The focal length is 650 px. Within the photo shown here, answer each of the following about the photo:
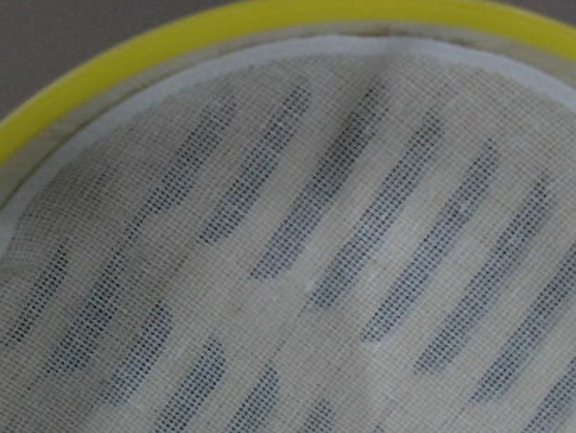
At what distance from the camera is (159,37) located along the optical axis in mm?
119

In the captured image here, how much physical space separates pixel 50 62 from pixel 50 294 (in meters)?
0.066

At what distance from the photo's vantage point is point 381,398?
161mm

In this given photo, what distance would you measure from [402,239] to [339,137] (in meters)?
0.030

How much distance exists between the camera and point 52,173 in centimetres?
14.5

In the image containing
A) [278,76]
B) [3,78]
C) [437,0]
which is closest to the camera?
[437,0]

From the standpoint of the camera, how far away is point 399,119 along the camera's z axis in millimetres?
154

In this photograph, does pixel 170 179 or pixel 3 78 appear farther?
pixel 3 78

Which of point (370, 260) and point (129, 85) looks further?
point (370, 260)

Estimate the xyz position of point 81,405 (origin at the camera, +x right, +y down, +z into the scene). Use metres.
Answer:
(-0.052, 0.047, 0.159)

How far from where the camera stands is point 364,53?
141mm

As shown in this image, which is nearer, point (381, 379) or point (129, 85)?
point (129, 85)

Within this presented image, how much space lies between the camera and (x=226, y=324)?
0.528 feet

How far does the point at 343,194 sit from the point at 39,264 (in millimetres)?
75

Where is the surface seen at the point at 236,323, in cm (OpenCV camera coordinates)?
(-1.3, 2.7, 16.1)

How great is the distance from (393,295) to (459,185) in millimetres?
31

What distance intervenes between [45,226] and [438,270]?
95 millimetres

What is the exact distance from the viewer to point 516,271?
0.531 feet

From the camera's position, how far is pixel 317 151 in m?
0.157

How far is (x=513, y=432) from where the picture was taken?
161mm

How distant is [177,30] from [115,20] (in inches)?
2.75

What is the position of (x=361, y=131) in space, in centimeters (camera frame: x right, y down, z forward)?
(1.8, -2.0, 15.6)

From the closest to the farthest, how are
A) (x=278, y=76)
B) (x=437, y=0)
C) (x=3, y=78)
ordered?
(x=437, y=0), (x=278, y=76), (x=3, y=78)
